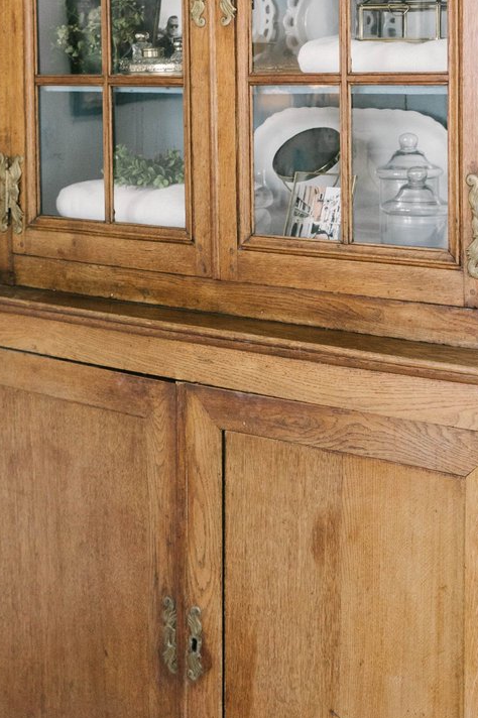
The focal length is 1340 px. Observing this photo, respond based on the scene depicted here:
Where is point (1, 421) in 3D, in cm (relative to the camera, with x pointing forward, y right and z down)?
(229, -40, 10)

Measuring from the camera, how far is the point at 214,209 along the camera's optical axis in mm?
2020

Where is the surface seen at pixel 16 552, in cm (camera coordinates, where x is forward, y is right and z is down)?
(230, -38, 33)

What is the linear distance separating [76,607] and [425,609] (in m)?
0.68

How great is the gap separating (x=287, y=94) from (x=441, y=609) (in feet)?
2.48

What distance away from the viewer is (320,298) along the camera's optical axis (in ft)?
6.26

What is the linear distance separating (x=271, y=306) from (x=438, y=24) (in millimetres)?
474

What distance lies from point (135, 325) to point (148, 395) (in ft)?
0.36

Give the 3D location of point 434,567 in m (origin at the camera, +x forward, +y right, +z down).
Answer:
(1.76, 0.26, 0.27)

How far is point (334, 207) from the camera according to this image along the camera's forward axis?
6.24 feet

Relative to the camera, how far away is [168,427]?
201 centimetres

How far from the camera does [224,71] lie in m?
1.98

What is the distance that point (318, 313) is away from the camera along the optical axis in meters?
1.91

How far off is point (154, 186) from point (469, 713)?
93cm

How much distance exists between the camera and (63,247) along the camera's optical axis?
2.26 metres

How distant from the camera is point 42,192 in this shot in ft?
7.51

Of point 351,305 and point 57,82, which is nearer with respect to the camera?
point 351,305

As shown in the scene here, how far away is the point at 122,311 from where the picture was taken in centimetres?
207

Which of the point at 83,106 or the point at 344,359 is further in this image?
the point at 83,106

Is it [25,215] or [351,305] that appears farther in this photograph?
[25,215]

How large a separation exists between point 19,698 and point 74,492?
1.33 ft
